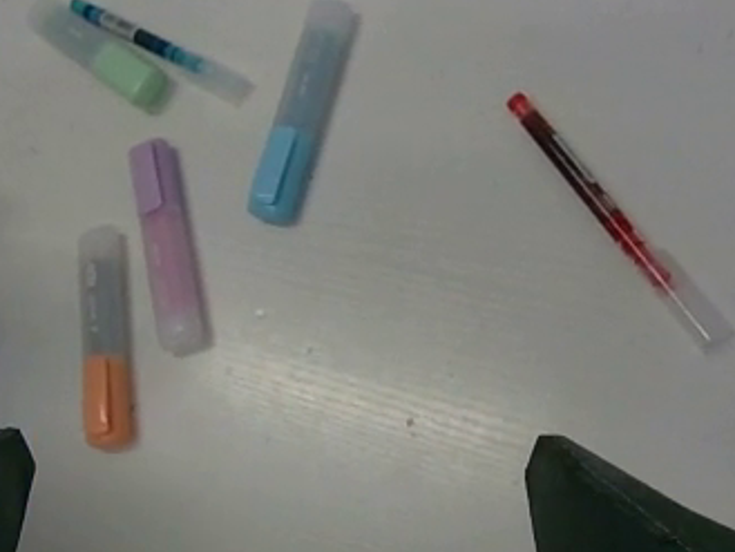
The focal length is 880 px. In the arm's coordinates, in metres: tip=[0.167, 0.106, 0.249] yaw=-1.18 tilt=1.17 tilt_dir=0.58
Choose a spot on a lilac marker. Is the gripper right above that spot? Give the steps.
Lilac marker: at (177, 296)
Where the gripper would land: (528, 526)
Gap right in the picture ≈ -0.164 m
Gap up in the picture ≈ 0.115 m
Picture right, in the arm's axes = (cos(yaw), sin(yaw)) = (cos(-1.18), sin(-1.18)) = (0.381, -0.925)
Picture up, in the arm's axes = (-sin(yaw), cos(yaw)) = (0.925, 0.381)
Move = gap right * picture right + gap up * picture up = -0.164 * (0.381, -0.925) + 0.115 * (0.925, 0.381) = (0.044, 0.196) m
Goal = tip + move = (0.167, 0.106) + (0.044, 0.196) = (0.211, 0.302) m
Distance to move = sqrt(0.044^2 + 0.196^2) = 0.201 m
Lined up (within 0.02 m)? 0.201 >= 0.02, so no
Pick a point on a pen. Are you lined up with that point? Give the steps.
Pen: at (662, 273)
Where the gripper would land: (528, 526)
Gap right in the picture ≈ 0.060 m
Gap up in the picture ≈ 0.099 m
Picture right, in the arm's axes = (cos(yaw), sin(yaw)) = (cos(-1.18), sin(-1.18)) = (0.381, -0.925)
Picture up, in the arm's axes = (-sin(yaw), cos(yaw)) = (0.925, 0.381)
Move = gap right * picture right + gap up * picture up = 0.060 * (0.381, -0.925) + 0.099 * (0.925, 0.381) = (0.114, -0.018) m
Goal = tip + move = (0.167, 0.106) + (0.114, -0.018) = (0.281, 0.088) m
Distance to move = sqrt(0.114^2 + (-0.018)^2) = 0.115 m
Lined up (within 0.02 m)? 0.115 >= 0.02, so no
